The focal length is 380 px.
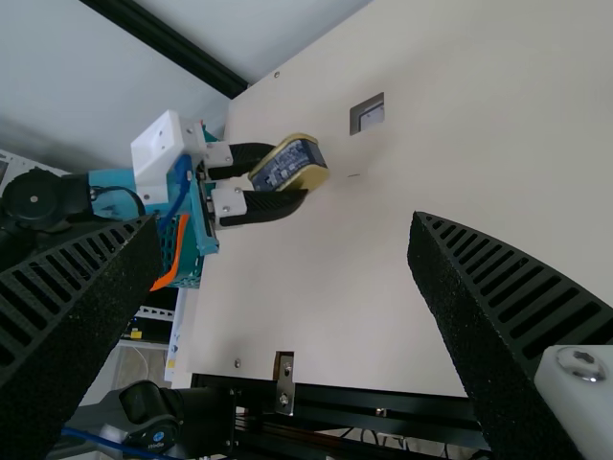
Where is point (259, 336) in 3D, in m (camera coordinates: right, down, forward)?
(-0.075, 0.166, 0.582)

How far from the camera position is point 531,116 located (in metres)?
0.390

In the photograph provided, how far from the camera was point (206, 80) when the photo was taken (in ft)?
2.728

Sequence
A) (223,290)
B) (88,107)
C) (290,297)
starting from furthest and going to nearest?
(88,107)
(223,290)
(290,297)

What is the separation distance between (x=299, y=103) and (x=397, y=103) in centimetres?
22.5

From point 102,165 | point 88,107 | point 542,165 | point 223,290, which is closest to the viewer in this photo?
point 542,165

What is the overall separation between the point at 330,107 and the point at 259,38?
10.79 inches

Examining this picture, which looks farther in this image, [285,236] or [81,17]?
[81,17]

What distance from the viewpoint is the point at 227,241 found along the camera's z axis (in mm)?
723

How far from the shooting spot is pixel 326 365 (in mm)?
479

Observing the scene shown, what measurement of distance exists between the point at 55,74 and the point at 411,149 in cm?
87.1

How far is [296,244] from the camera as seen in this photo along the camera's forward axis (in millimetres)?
584

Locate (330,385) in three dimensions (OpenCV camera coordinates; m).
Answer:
(0.029, 0.194, 0.466)

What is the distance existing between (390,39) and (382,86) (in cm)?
8.3

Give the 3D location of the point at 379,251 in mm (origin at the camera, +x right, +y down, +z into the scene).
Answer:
(91, 27, 474)

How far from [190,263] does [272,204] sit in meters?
0.458

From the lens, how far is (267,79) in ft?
2.614

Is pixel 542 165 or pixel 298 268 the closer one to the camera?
pixel 542 165

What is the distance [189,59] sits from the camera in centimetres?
77.8

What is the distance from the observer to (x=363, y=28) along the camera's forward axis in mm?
625

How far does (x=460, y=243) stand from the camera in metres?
0.095

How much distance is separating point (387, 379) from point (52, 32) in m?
0.909

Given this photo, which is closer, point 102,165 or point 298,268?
point 298,268
